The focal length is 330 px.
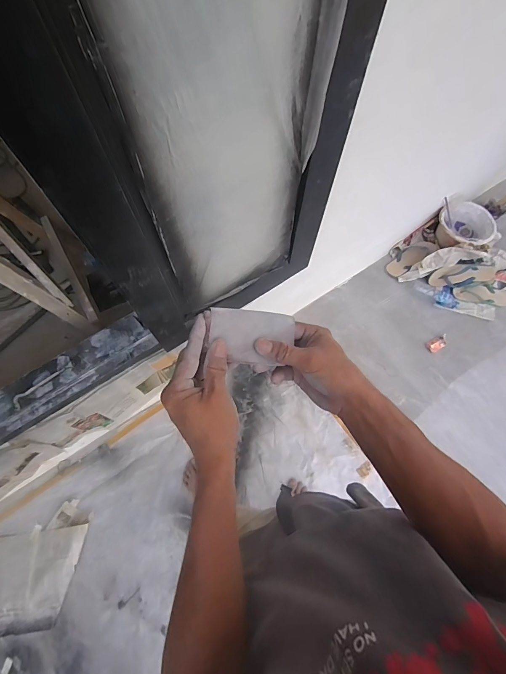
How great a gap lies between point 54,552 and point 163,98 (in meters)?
1.426

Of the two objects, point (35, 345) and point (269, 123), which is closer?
point (269, 123)

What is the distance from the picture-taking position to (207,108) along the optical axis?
0.451 meters

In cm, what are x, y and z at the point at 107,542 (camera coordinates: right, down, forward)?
(-53.0, 75.0, 119.7)

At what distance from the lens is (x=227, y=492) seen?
0.315m

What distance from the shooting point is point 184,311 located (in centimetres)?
87.6

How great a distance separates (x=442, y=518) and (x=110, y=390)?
98.1 centimetres

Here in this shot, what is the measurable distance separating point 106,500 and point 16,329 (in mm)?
837

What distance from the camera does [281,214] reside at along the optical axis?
2.551 ft

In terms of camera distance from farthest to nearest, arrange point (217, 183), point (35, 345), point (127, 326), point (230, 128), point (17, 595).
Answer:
point (35, 345) > point (17, 595) > point (127, 326) > point (217, 183) > point (230, 128)

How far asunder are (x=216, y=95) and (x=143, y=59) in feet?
0.365

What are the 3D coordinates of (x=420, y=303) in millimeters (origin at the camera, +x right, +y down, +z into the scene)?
(782, -154, 1531)

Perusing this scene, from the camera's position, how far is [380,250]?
1.653 m

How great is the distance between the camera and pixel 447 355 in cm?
147.7

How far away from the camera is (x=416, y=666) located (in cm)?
20.5

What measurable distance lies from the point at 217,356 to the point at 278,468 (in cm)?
110.9

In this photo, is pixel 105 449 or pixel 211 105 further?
pixel 105 449

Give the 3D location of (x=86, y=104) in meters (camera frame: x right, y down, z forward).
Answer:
(-0.184, -0.257, 0.363)

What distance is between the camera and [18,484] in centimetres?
115.4

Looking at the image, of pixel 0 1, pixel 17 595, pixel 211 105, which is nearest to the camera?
pixel 0 1

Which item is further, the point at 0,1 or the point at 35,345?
the point at 35,345

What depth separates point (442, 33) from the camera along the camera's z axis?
1532mm

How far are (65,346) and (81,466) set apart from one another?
0.510 metres
